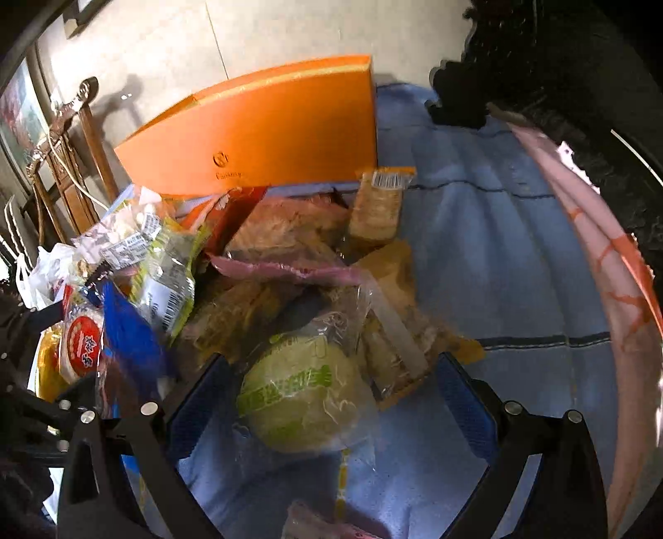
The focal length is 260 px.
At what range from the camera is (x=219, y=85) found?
31.9 centimetres

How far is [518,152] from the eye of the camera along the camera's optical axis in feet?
0.853

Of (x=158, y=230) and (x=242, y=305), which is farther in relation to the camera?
(x=158, y=230)

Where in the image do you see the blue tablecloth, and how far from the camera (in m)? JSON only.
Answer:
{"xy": [497, 257], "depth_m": 0.172}

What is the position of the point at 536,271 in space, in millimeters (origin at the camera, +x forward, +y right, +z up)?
(159, 168, 8)

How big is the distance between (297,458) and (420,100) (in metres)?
0.516

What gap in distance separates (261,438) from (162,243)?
0.445 ft

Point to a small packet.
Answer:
(319, 525)

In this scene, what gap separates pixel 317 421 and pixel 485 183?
0.889 feet

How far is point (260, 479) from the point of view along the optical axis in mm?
109

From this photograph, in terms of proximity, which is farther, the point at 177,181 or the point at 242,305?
the point at 177,181

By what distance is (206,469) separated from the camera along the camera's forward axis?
0.113 metres

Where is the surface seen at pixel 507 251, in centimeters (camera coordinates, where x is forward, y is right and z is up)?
(17.4, 14.6, 2.5)

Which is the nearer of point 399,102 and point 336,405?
point 336,405

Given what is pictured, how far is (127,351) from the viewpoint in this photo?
0.311ft

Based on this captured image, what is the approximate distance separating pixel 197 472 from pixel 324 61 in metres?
0.499

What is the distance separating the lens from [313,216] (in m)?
0.170

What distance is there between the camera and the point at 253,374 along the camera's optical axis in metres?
0.111

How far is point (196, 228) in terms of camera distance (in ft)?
0.555

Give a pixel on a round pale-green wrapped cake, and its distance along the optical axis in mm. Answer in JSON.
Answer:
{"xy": [303, 398], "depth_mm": 97}
